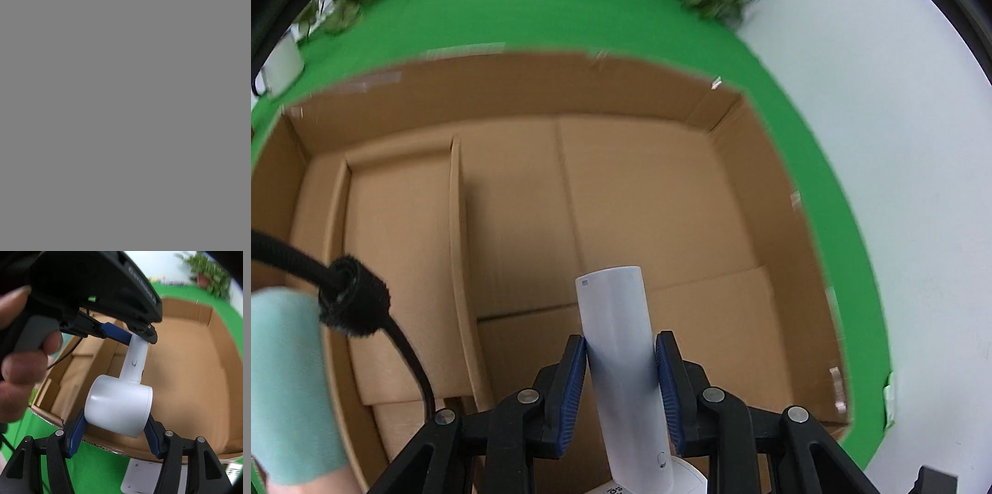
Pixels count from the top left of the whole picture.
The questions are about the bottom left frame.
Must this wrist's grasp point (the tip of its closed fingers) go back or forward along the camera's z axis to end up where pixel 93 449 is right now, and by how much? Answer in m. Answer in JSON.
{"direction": "forward", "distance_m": 0.022}

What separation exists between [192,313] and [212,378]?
0.631ft

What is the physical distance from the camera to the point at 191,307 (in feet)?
0.769

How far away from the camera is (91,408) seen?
0.094m

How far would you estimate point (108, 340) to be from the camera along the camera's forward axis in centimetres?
21.1

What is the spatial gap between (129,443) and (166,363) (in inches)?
6.24

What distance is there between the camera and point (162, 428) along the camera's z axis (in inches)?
3.24

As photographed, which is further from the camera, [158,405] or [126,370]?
[158,405]

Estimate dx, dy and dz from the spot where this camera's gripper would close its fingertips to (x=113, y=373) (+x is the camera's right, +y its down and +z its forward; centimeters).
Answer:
(-0.9, -4.3, 9.6)

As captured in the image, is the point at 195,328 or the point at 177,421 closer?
the point at 177,421

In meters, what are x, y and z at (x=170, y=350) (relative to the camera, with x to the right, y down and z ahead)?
(0.106, -0.049, 0.229)

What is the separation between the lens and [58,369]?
189mm

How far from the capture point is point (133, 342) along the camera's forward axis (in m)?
0.138

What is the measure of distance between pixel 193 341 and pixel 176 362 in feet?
0.299

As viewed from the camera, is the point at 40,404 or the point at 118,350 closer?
the point at 40,404

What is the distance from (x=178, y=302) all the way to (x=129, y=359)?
10.05 inches

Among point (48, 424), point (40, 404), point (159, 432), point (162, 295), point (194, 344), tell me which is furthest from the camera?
point (162, 295)

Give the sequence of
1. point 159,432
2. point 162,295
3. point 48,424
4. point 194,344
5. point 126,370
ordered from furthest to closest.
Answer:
point 162,295 > point 194,344 > point 48,424 > point 126,370 > point 159,432

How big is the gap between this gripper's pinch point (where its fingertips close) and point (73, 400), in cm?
5.4

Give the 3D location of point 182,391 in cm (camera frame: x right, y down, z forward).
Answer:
(10.3, 3.1, 17.3)

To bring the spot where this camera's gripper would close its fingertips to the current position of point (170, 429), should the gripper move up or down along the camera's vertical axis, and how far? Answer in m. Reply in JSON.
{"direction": "down", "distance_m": 0.037}

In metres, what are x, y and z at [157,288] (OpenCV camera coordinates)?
(0.232, -0.536, 0.555)

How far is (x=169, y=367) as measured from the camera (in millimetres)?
204

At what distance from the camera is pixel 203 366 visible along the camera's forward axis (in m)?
0.191

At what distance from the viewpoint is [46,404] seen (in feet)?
0.504

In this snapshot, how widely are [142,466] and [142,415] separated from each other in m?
0.105
